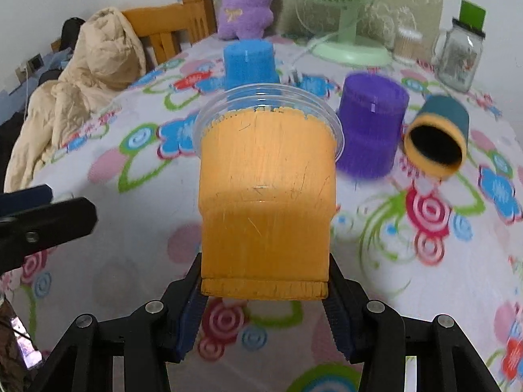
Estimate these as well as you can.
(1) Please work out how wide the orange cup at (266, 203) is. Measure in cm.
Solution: around 5.5 centimetres
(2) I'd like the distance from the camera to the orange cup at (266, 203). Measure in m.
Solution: around 0.083 metres
